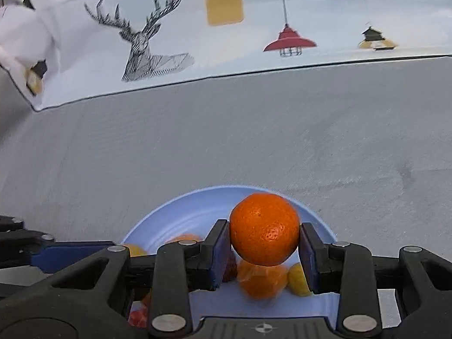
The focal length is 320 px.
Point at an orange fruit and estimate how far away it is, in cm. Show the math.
Pixel: (264, 223)
Edges: (261, 265), (266, 193)
Span in the image = √((266 − 261)² + (265 − 193)²) = 72 px
True span ≈ 3.3 cm
Distance from the camera = focal length × true span ÷ span in the image = 320 × 3.3 ÷ 72 = 14.7 cm
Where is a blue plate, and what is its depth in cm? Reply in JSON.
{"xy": [192, 213], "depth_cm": 28.1}
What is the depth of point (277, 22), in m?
0.492
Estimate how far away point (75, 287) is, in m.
0.070
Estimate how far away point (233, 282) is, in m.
0.243
